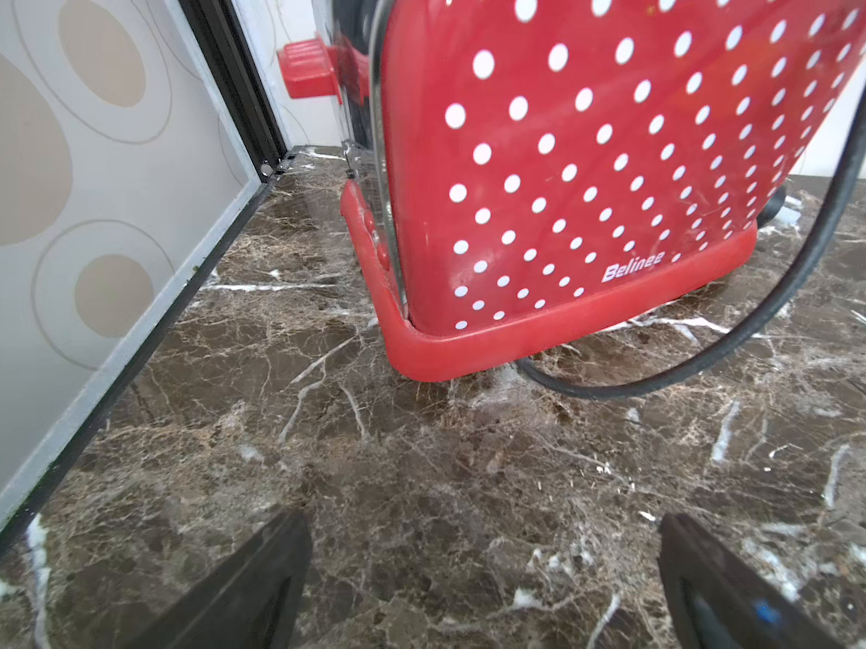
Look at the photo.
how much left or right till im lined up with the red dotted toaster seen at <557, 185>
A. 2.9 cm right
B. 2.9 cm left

A

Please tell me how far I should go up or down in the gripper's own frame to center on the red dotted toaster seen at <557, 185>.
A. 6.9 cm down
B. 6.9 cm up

B

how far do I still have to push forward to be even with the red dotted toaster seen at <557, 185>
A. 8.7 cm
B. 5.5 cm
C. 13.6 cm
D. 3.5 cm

A

